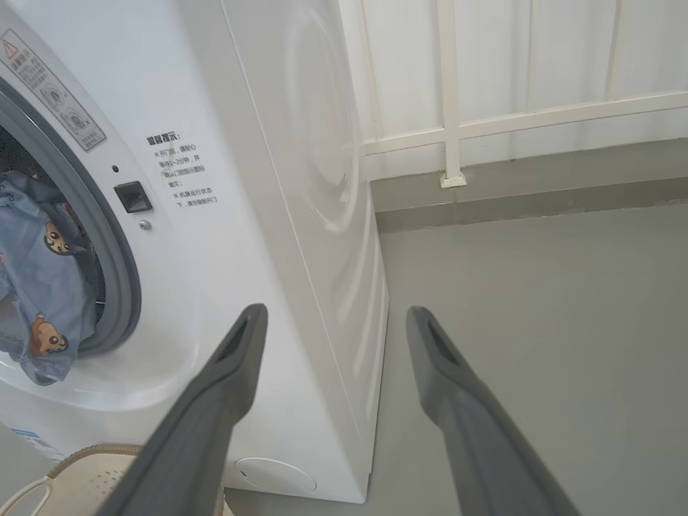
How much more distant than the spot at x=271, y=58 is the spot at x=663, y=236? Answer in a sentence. From the viewpoint, the spot at x=663, y=236 is farther than the spot at x=271, y=58 by approximately 52.8 cm.
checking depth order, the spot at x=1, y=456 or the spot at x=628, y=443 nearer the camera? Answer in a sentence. Looking at the spot at x=1, y=456 and the spot at x=628, y=443, what sits nearer the lens is the spot at x=628, y=443.
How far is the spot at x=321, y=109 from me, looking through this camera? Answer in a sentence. The spot at x=321, y=109 sits 36.0 cm from the camera.
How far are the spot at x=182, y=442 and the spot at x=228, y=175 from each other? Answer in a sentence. The distance from the spot at x=182, y=442 to the spot at x=228, y=175 is 16.4 cm.
